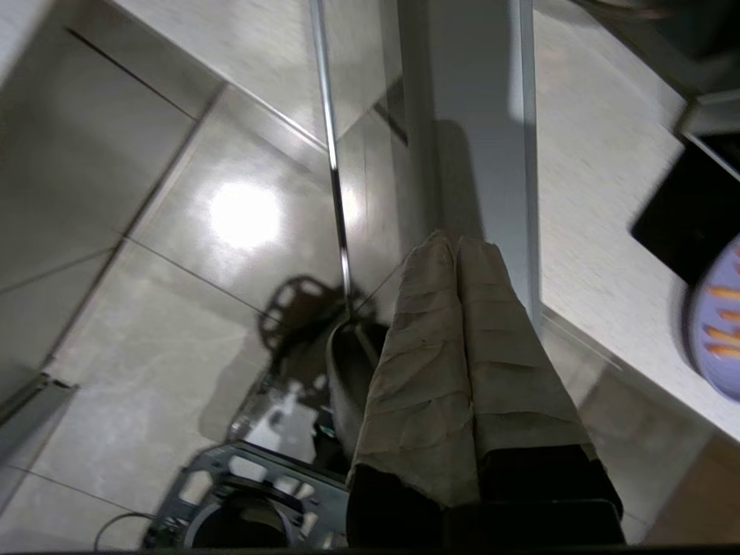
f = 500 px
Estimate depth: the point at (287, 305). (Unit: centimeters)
117.8 centimeters
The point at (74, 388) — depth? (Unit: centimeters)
116.2 centimeters
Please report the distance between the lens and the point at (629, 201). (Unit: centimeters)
46.2 centimeters
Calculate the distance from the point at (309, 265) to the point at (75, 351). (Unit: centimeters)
54.7 centimeters
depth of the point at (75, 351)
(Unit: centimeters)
114.0 centimeters
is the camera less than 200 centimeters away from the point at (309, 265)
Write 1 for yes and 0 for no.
1
